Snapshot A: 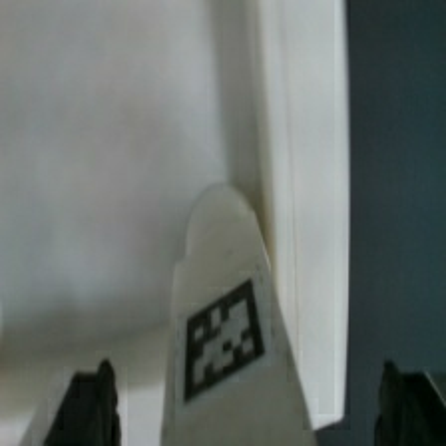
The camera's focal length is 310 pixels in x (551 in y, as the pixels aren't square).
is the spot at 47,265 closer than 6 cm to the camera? Nope
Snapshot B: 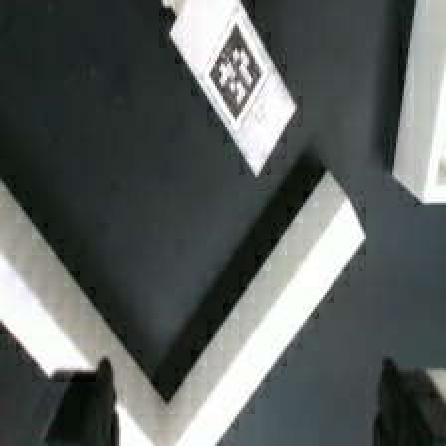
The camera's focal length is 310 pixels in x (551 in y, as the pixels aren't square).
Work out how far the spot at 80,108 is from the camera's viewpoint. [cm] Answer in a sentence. Measured from the camera, the spot at 80,108 is 18.2 cm away.
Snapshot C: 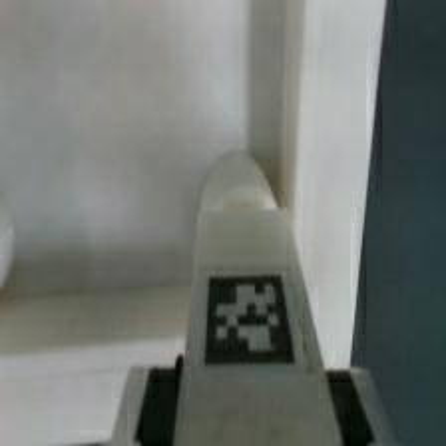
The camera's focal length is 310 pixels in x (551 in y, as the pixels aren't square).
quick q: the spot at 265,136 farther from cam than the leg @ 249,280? Yep
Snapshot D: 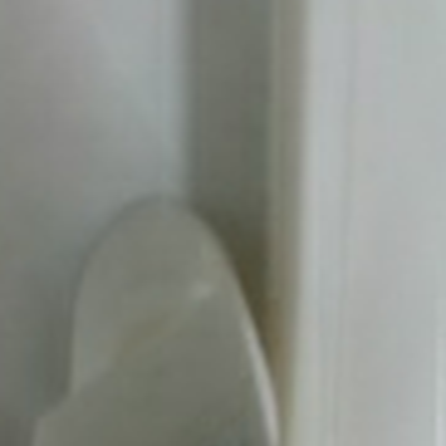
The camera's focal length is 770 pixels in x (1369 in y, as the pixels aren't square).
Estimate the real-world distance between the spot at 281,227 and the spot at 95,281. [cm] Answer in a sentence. A straight line from the spot at 281,227 to the spot at 95,281 would be 3.2 cm long.
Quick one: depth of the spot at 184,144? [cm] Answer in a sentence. The camera sees the spot at 184,144 at a depth of 14.0 cm.
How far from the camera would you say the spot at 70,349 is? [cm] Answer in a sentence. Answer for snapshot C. From where the picture was taken, the spot at 70,349 is about 12.4 cm away.
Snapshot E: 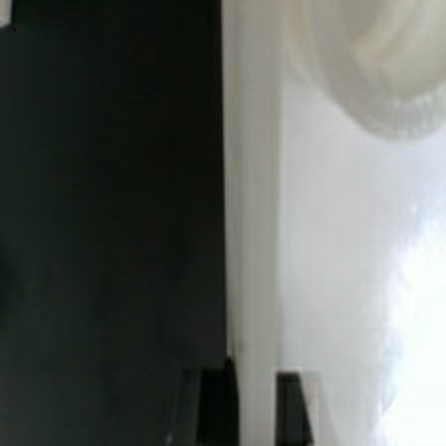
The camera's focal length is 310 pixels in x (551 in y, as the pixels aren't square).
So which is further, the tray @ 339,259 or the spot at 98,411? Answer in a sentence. In terms of distance to the camera, between the tray @ 339,259 and the spot at 98,411 the larger belongs to the spot at 98,411.
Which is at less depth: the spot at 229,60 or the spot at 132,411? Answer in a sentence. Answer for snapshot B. Depth-wise, of the spot at 229,60 and the spot at 132,411, the nearer is the spot at 229,60.
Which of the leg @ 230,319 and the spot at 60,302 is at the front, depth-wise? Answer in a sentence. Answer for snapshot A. Between the leg @ 230,319 and the spot at 60,302, the one more in the foreground is the leg @ 230,319.
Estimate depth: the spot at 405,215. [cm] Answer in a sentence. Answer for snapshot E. The spot at 405,215 sits 14.1 cm from the camera.
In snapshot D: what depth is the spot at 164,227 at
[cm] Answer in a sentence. The depth at the spot at 164,227 is 13.3 cm.
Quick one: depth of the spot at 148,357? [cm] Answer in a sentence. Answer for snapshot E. Along the camera's viewing axis, the spot at 148,357 is 17.5 cm out.
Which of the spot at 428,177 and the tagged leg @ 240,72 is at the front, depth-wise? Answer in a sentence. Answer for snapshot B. Of the two, the spot at 428,177 and the tagged leg @ 240,72, the one nearest the camera is the tagged leg @ 240,72.
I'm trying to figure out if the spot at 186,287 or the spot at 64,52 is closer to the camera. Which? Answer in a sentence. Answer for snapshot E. In the depth comparison of the spot at 186,287 and the spot at 64,52, the closer one is the spot at 64,52.
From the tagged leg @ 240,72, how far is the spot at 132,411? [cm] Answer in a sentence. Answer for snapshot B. The tagged leg @ 240,72 and the spot at 132,411 are 13.7 cm apart.
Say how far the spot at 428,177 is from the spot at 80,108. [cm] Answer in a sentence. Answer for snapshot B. The straight-line distance between the spot at 428,177 and the spot at 80,108 is 20.4 cm.
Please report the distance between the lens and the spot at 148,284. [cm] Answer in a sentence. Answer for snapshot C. Measured from the camera, the spot at 148,284 is 14.8 cm away.
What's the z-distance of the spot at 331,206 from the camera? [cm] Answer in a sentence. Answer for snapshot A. Seen from the camera, the spot at 331,206 lies at a depth of 11.7 cm.
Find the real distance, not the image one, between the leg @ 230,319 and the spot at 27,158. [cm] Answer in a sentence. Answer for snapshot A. A straight line from the leg @ 230,319 to the spot at 27,158 would be 9.5 cm long.
